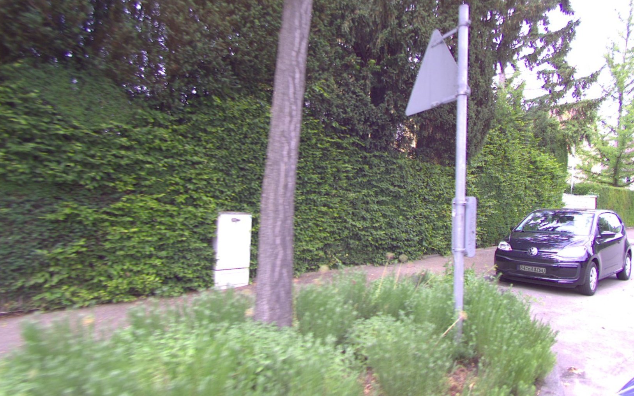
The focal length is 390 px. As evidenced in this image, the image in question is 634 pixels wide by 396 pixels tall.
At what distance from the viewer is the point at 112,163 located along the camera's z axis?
4.81 meters

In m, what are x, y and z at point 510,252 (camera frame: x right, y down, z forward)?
(3.59, 0.98, 7.18)

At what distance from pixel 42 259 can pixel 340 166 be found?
483cm

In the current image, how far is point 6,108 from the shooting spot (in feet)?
13.4

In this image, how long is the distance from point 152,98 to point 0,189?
2.01 m

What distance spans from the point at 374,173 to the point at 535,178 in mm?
8078

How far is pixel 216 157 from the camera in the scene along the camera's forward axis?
19.9 ft

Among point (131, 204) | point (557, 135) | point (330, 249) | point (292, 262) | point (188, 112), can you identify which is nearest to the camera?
point (131, 204)

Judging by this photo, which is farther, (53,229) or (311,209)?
(311,209)

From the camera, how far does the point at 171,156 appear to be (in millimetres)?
5327

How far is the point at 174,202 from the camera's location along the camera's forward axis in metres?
5.41

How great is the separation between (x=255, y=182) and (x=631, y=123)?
2655 centimetres

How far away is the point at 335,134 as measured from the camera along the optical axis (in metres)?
7.23

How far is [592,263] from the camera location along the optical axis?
6.71 m

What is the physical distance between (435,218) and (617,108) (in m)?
25.9

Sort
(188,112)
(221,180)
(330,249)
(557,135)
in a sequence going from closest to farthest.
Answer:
(188,112) → (221,180) → (330,249) → (557,135)

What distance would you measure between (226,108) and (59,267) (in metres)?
2.93

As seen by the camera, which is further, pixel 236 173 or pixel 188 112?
pixel 236 173

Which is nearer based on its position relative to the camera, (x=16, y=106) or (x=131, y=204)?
(x=16, y=106)

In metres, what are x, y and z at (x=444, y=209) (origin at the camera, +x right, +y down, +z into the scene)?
(3.24, 0.28, 9.81)

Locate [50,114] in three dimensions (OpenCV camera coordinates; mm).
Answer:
(-2997, -903, 4365)

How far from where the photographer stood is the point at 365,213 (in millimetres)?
7934

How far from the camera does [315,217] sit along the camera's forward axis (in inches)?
281
